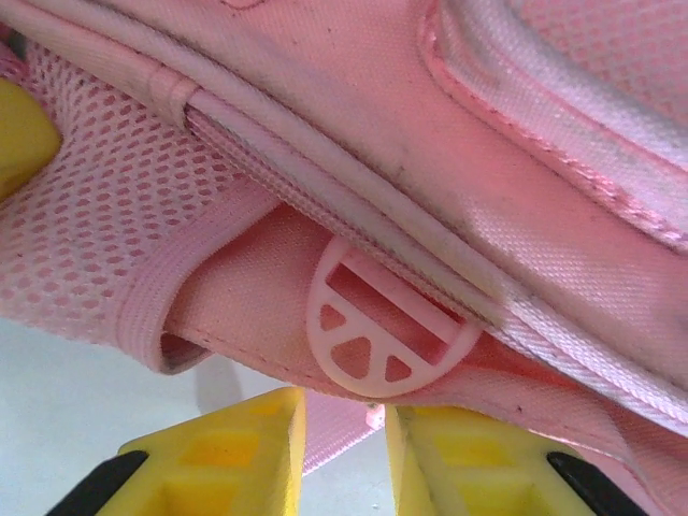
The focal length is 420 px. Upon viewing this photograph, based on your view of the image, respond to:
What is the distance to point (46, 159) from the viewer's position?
85mm

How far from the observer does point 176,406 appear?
19.2cm

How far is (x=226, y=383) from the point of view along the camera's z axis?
0.187 meters

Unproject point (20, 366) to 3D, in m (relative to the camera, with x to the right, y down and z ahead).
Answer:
(-0.161, 0.055, 0.210)

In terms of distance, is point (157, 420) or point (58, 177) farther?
point (157, 420)

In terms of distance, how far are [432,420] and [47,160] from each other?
0.091 metres

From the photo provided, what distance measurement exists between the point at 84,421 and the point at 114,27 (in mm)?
188

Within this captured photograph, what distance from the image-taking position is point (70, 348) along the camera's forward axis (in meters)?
0.204

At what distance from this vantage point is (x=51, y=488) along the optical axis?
205 millimetres

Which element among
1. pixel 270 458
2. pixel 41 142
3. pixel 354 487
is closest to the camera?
pixel 270 458

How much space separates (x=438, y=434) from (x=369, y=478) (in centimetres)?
12.1

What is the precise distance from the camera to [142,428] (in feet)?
0.642

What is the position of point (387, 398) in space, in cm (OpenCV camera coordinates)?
(0.9, 2.7, 8.0)

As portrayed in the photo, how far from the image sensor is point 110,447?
0.199 m

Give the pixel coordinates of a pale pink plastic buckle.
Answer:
(392, 323)

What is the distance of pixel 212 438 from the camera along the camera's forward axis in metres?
0.071

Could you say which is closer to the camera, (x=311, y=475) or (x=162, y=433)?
(x=162, y=433)

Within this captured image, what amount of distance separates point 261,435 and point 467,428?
0.035 meters
